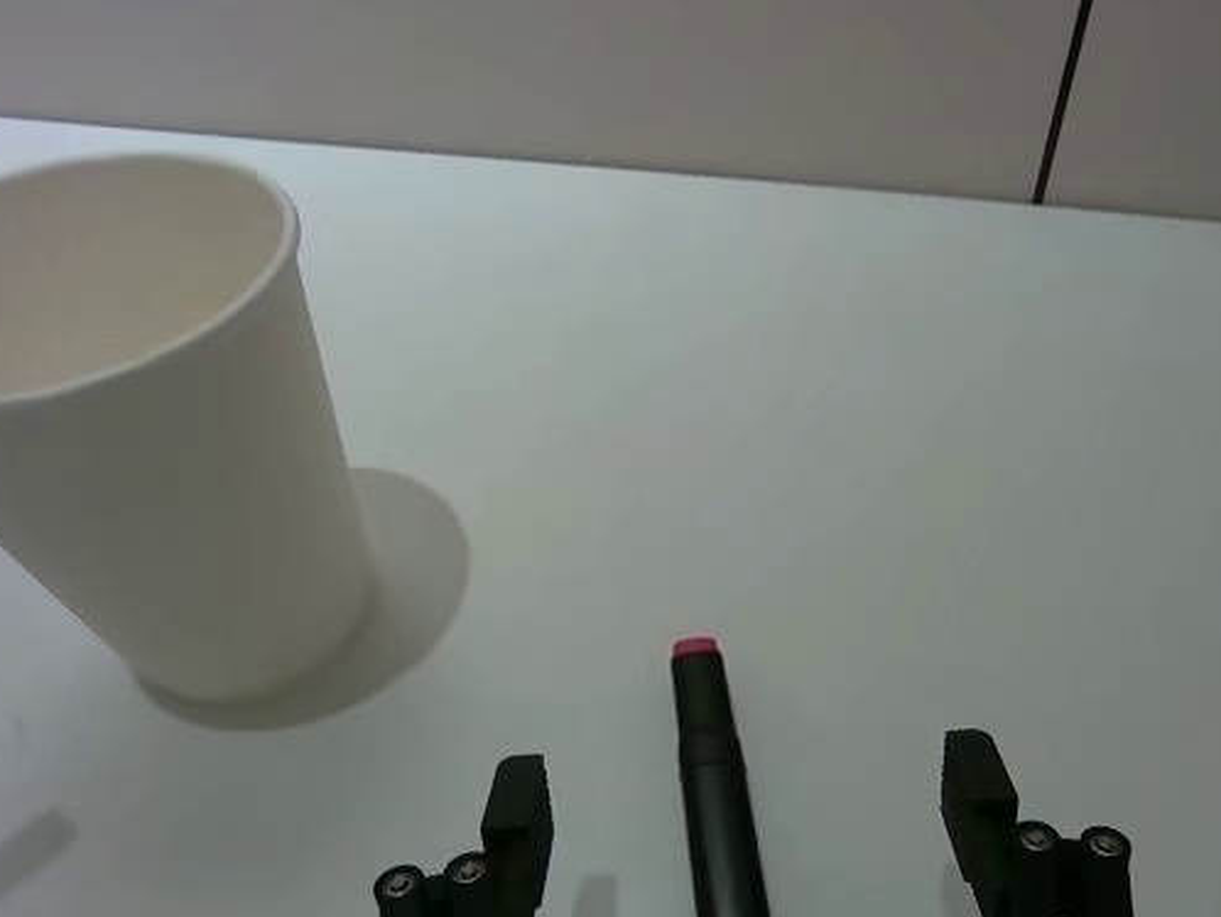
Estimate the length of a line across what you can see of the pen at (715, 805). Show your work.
True size ≈ 1.7 cm
Edges: (685, 810), (748, 801)
Size in pixels = √((748 - 685)² + (810 - 801)²) = 64 px
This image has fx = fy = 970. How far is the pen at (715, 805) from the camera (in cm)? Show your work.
Depth = focal length × true size / size in pixels = 970 × 1.7 / 64 = 25.8 cm
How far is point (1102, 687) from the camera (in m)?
0.304
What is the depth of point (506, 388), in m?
0.377
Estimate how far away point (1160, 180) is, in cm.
43.0
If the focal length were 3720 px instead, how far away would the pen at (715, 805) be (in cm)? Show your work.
Depth = focal length × true size / size in pixels = 3720 × 1.7 / 64 = 98.8 cm
